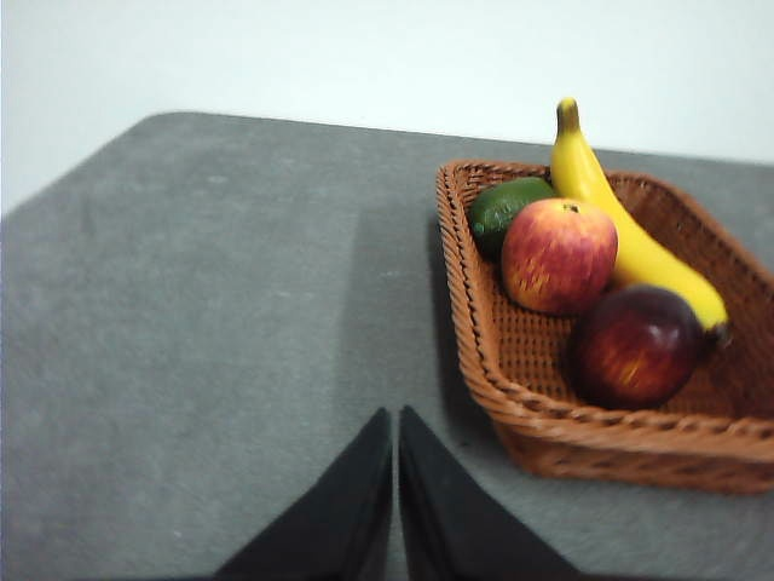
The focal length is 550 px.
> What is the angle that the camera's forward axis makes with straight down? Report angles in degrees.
57
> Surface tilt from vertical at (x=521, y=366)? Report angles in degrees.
86
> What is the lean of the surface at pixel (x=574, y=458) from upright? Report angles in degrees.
18
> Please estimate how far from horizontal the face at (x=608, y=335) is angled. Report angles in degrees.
64
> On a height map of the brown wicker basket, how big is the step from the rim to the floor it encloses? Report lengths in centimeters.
5.2
